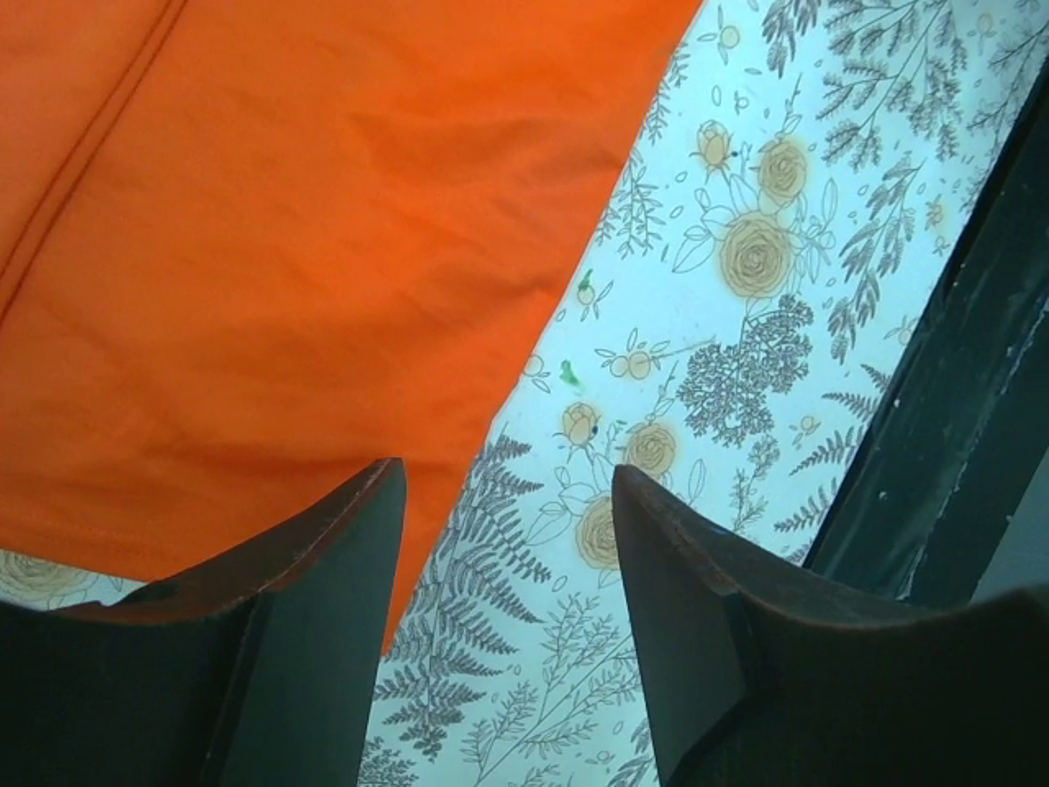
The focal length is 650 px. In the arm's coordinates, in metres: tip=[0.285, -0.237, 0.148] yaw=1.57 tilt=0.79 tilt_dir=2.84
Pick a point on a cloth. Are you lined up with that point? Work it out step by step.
Cloth: at (297, 225)
Spot straight below the gripper: (425, 407)
Offset right in the image ≈ -0.048 m
Offset up in the image ≈ 0.071 m
Image right, in the arm's axes = (cos(yaw), sin(yaw)) = (cos(1.57), sin(1.57)) = (0.001, 1.000)
Image up, in the arm's axes = (-sin(yaw), cos(yaw)) = (-1.000, 0.001)
Move = offset right × image right + offset up × image up = -0.048 × (0.001, 1.000) + 0.071 × (-1.000, 0.001) = (-0.071, -0.048) m
Goal = tip + move = (0.285, -0.237) + (-0.071, -0.048) = (0.214, -0.285) m
Length of the move = √((-0.071)² + (-0.048)²) = 0.086 m
Lined up (within 0.02 m)? 0.086 ≥ 0.02, so no
